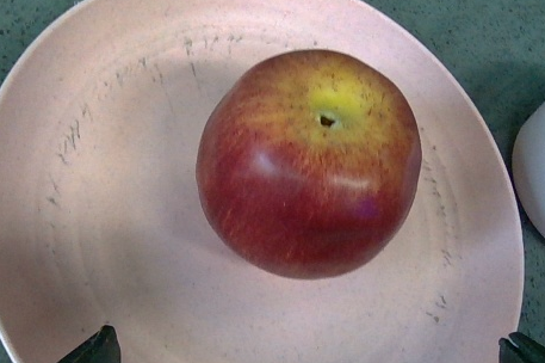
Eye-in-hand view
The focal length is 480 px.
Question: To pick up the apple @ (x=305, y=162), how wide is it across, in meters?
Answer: Just about 0.073 m.

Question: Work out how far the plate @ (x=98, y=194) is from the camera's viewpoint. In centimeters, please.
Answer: 19.1 cm.

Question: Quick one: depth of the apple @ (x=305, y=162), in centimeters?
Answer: About 14.2 cm from the camera.

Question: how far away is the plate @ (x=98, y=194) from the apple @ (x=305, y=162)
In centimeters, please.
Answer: That's roughly 9.3 cm.

